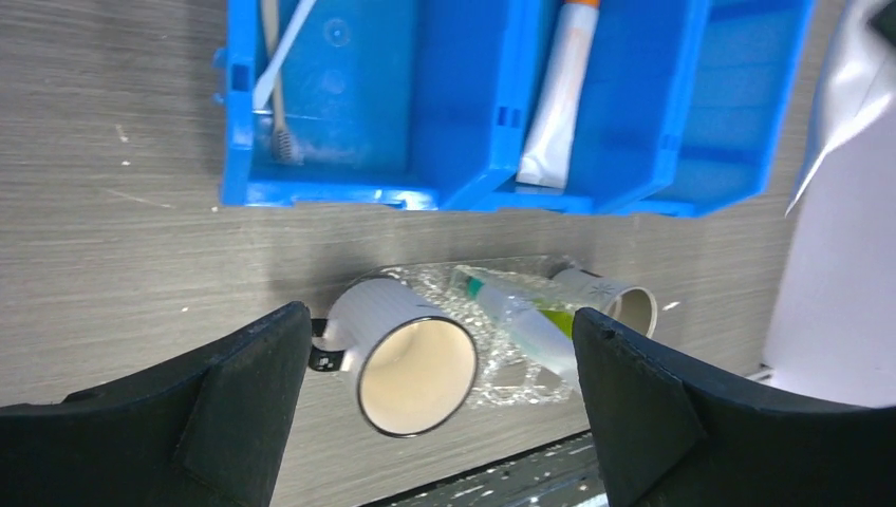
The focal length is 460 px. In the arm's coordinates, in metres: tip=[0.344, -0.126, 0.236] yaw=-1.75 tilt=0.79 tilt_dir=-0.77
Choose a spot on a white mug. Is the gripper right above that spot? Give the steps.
White mug: pixel (406, 361)
Going straight down, the gripper lands at: (297, 219)
Gap right in the picture ≈ 0.076 m
Gap up in the picture ≈ -0.123 m
Picture right, in the arm's axes = (cos(yaw), sin(yaw)) = (cos(-1.75), sin(-1.75)) = (-0.178, -0.984)
Picture up, in the arm's axes = (-sin(yaw), cos(yaw)) = (0.984, -0.178)
Move = gap right × picture right + gap up × picture up = 0.076 × (-0.178, -0.984) + (-0.123) × (0.984, -0.178) = (-0.135, -0.053) m
New position = tip + move = (0.344, -0.126) + (-0.135, -0.053) = (0.209, -0.179) m
Distance to move = √((-0.135)² + (-0.053)²) = 0.145 m
Lined up (within 0.02 m)? 0.145 ≥ 0.02, so no
